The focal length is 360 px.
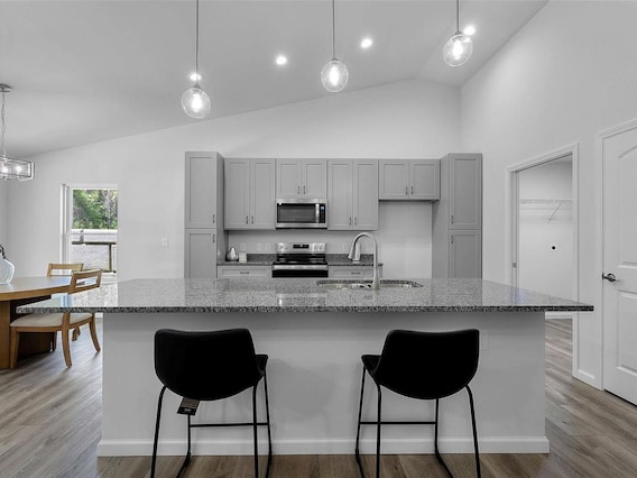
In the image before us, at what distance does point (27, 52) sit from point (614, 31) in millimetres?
4530

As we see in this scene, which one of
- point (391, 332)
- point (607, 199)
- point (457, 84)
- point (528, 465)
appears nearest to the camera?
point (391, 332)

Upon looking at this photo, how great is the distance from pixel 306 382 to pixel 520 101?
354 centimetres

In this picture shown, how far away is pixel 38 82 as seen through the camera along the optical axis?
342 centimetres

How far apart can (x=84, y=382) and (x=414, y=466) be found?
266cm

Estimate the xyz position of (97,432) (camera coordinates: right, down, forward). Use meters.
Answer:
(-1.33, 1.17, 2.21)

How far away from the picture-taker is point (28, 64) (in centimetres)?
312

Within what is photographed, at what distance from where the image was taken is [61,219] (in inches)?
204

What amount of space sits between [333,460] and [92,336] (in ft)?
9.85

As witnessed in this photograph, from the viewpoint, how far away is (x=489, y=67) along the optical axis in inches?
168

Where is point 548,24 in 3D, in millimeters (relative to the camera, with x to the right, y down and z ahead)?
(2136, -1988, 3263)

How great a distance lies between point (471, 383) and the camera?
195cm

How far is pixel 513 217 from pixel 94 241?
5528 millimetres

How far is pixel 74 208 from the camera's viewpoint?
5273 millimetres

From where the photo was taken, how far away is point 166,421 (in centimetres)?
196

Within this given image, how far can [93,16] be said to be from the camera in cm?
270

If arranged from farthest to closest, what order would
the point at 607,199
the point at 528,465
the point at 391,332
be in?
the point at 607,199
the point at 528,465
the point at 391,332

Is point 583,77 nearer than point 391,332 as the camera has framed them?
No

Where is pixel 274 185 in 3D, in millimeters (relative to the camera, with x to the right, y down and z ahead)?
(-565, -687, 4647)

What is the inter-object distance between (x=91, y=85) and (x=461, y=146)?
446 centimetres

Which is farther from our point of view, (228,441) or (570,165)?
(570,165)

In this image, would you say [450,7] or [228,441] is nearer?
[228,441]

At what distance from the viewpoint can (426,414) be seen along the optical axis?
6.46ft
